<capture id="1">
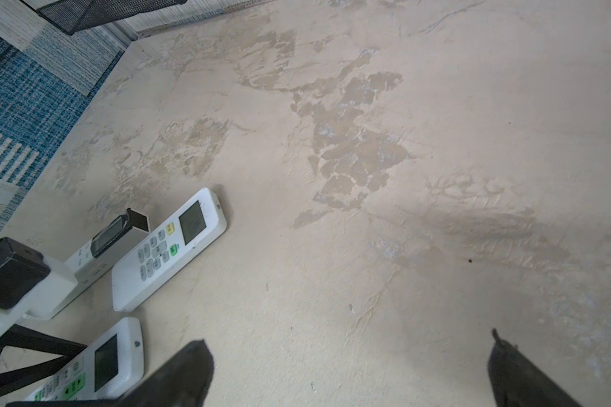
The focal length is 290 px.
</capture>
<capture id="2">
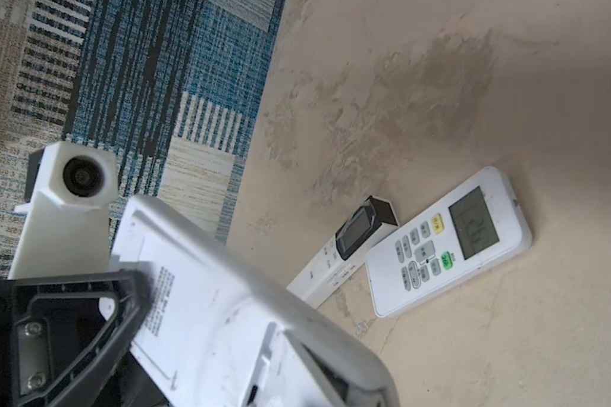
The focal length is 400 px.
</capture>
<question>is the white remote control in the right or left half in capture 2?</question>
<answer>right</answer>
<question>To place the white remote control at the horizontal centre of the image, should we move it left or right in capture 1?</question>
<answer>right</answer>
